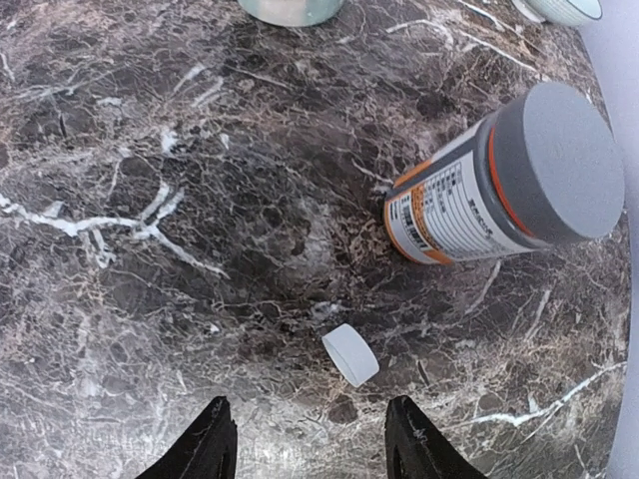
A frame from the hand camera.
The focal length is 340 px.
Q1. Please report the left/right offset of the bottle at pixel 531,180 from the gripper. (Unit: inches) No need to be exact.
A1. Right 2 in.

